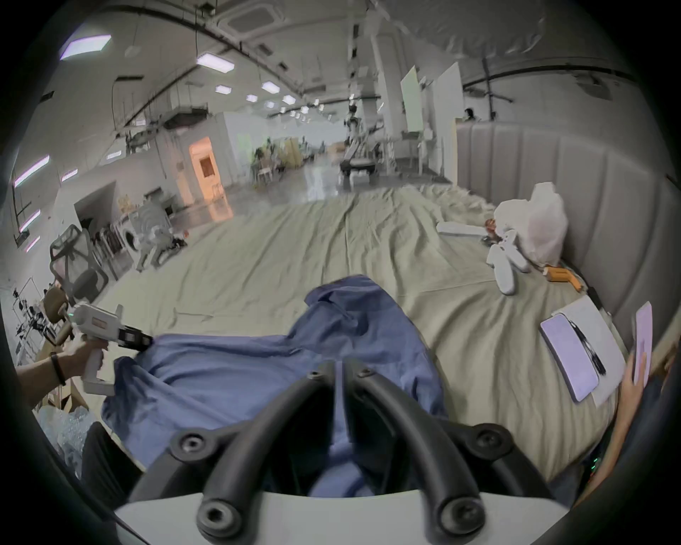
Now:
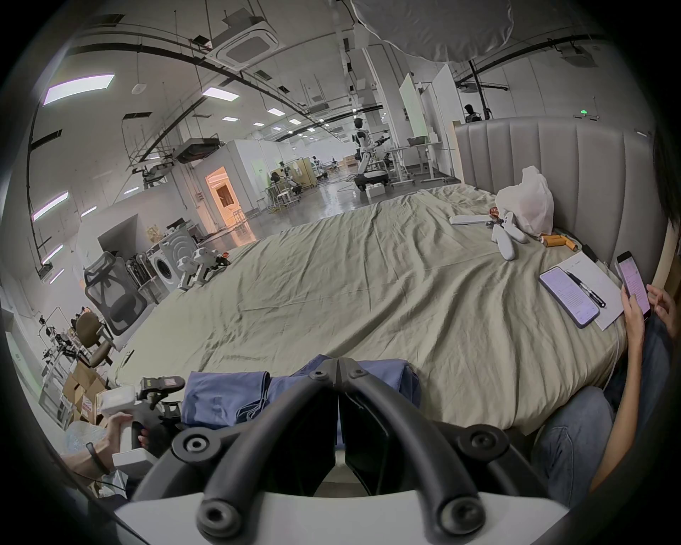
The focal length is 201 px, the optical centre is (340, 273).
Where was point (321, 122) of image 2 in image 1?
[316, 104]
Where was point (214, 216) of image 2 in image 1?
[193, 188]
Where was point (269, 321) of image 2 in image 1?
[200, 335]
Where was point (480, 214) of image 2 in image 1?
[473, 224]
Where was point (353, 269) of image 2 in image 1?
[308, 278]
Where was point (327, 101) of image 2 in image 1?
[325, 84]
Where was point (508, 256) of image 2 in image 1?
[506, 289]
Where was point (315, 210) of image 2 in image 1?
[297, 191]
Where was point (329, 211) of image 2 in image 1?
[311, 193]
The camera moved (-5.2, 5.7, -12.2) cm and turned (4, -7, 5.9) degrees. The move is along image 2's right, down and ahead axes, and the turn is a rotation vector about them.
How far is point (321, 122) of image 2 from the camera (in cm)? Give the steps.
In image 1: (316, 104)
Lens distortion: too large to triangulate
Estimated depth ≈ 584.2 cm
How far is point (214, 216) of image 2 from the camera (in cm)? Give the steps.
In image 1: (193, 188)
Lens distortion: too large to triangulate
Estimated depth ≈ 661.4 cm
